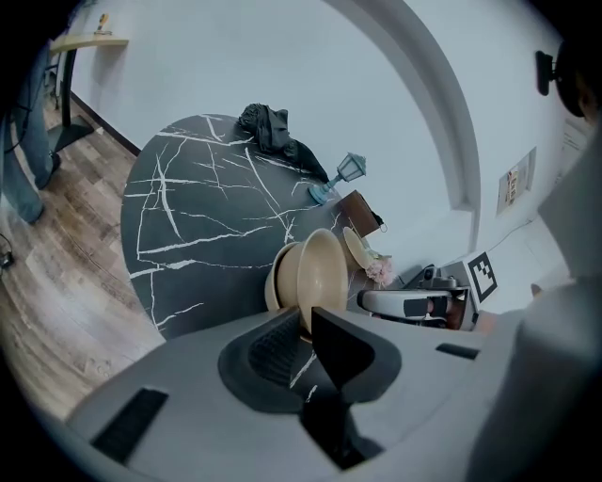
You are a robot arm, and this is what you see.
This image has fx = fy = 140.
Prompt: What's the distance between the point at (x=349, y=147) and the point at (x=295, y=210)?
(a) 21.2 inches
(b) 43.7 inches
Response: a

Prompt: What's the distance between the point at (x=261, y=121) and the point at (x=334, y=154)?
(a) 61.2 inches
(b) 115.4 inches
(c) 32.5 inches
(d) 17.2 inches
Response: d

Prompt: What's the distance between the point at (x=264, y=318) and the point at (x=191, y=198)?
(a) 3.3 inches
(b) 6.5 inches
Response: b

